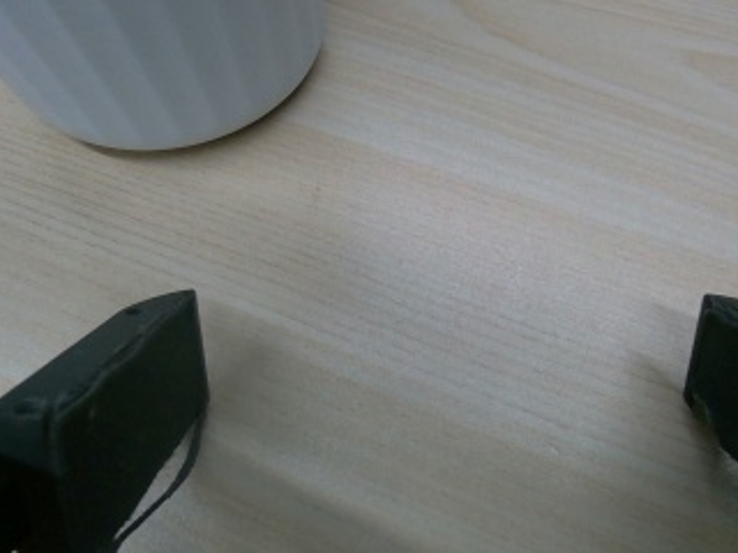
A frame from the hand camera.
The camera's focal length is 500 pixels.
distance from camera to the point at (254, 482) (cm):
9.3
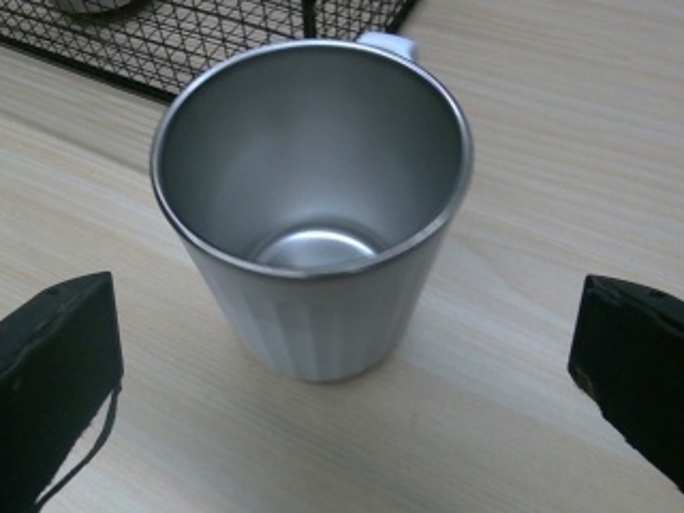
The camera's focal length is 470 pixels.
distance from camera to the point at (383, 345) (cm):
18.0
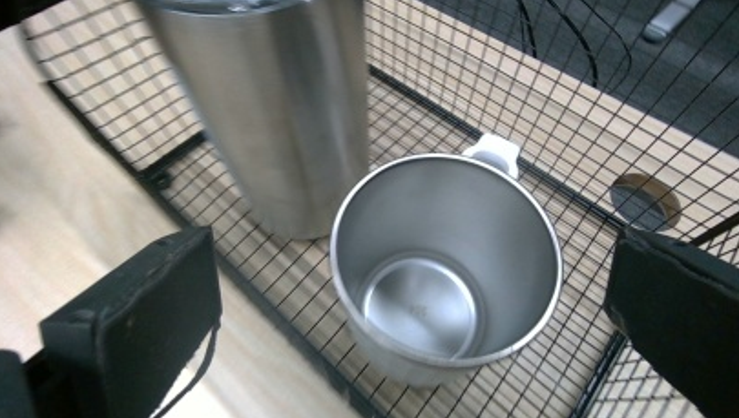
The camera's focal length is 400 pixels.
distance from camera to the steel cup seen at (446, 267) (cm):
22.5
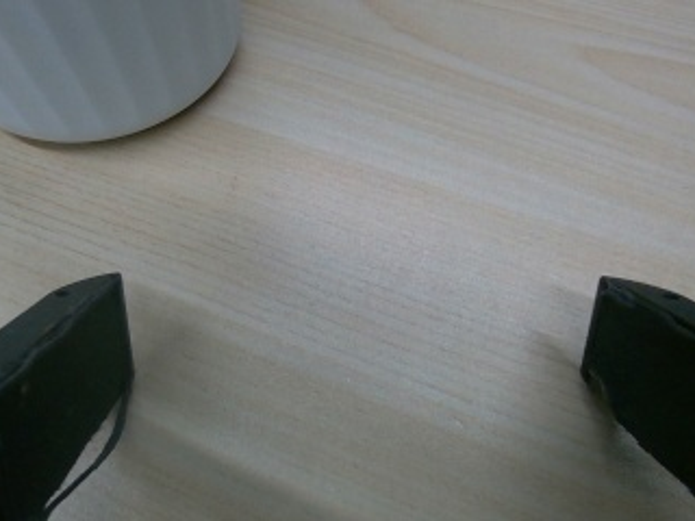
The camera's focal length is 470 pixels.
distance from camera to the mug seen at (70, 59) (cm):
9.3
